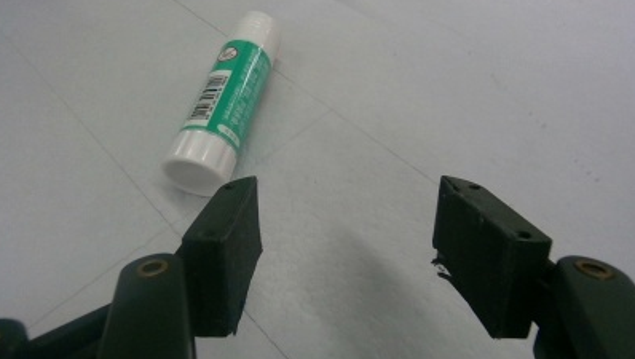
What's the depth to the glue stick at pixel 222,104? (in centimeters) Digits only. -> 13.7
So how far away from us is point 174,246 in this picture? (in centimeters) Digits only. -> 13.0
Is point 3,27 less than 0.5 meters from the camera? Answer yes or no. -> yes
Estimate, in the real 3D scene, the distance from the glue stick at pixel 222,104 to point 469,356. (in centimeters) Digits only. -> 12.7
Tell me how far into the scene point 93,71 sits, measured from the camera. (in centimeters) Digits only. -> 18.2
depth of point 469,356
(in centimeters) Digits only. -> 11.4
